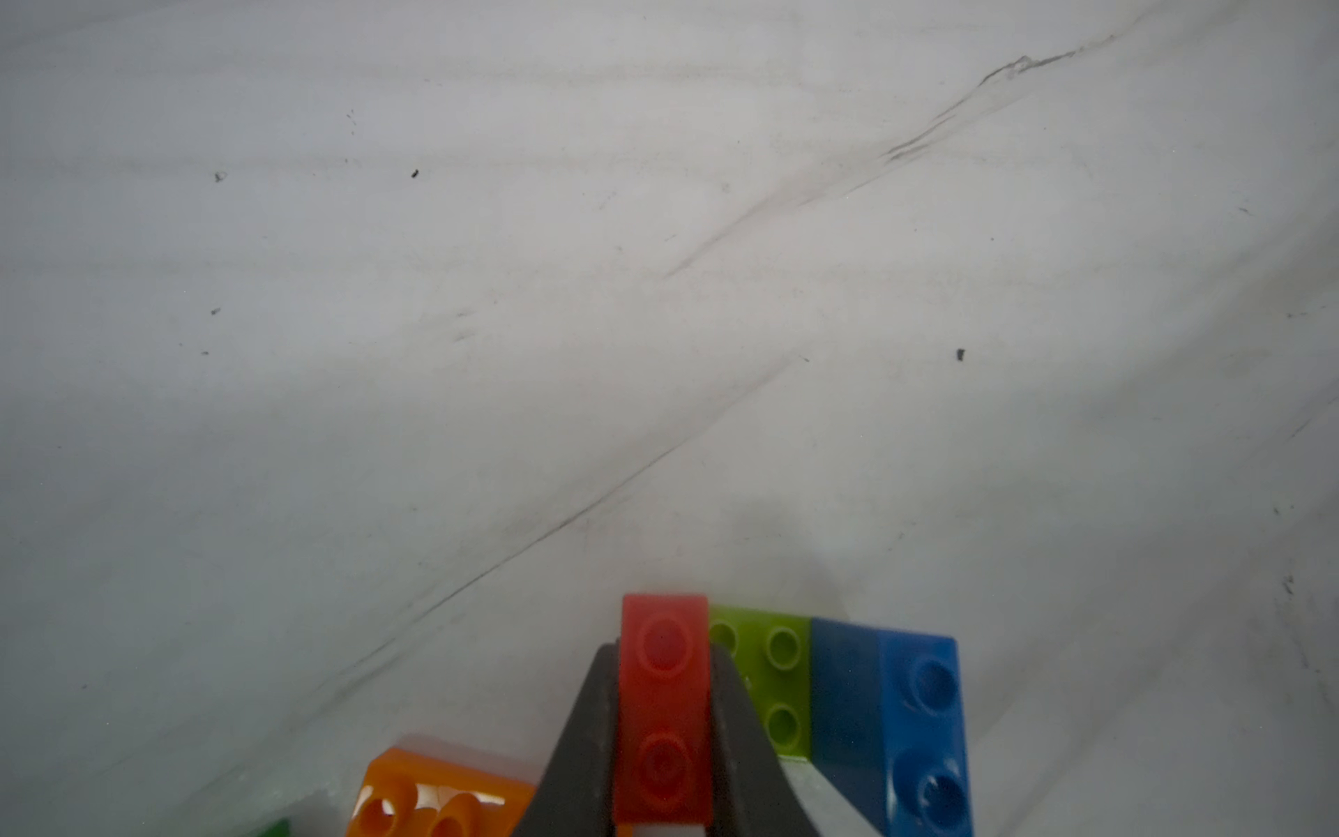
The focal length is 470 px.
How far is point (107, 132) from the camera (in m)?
0.169
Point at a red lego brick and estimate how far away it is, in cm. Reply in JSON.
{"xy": [662, 762], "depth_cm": 6.6}
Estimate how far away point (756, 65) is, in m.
0.198
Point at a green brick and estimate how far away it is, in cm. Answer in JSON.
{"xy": [764, 637], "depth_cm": 11.2}
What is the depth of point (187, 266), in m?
0.155
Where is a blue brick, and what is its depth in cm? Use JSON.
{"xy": [886, 695], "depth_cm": 8.4}
